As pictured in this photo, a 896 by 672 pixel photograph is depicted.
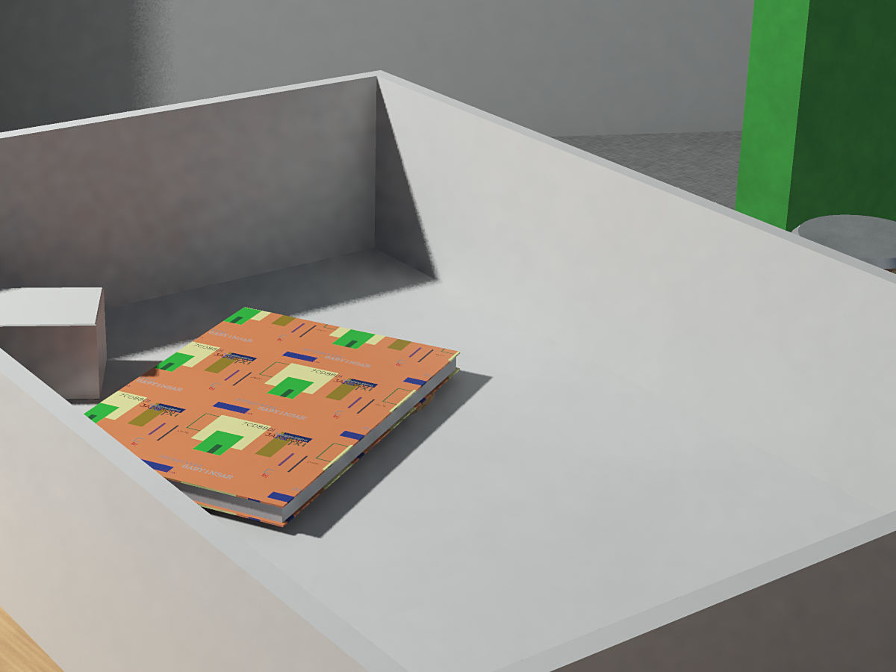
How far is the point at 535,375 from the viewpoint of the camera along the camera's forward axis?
1059mm

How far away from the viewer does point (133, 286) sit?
1.137m

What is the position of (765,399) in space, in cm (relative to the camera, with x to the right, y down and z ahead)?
(16.5, 3.3, 97.0)

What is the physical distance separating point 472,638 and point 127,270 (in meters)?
0.421

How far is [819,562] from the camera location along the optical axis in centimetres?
63.8

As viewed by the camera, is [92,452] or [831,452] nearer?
[92,452]

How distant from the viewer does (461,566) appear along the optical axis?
86.0 centimetres

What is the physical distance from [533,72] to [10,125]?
3.935 ft

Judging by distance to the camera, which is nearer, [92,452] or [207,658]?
[207,658]

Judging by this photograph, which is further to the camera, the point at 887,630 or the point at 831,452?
the point at 831,452

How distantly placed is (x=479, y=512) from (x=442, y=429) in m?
0.092

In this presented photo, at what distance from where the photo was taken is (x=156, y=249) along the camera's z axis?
44.82 inches

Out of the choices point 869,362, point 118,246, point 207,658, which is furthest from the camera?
point 118,246

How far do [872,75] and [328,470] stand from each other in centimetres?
191.4

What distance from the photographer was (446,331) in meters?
1.113

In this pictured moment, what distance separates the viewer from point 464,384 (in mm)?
1044

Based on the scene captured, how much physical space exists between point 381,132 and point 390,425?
286 mm

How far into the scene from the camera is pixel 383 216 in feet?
4.015

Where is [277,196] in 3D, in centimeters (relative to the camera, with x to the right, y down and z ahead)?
(-10.7, -8.8, 117.9)

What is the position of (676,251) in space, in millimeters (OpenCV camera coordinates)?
(122, -45, 1001)

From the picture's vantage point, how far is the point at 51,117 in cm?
419.5

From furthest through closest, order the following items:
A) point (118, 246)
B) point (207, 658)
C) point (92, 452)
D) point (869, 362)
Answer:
1. point (118, 246)
2. point (869, 362)
3. point (92, 452)
4. point (207, 658)

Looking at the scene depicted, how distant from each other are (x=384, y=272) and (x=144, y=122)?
18.9 centimetres
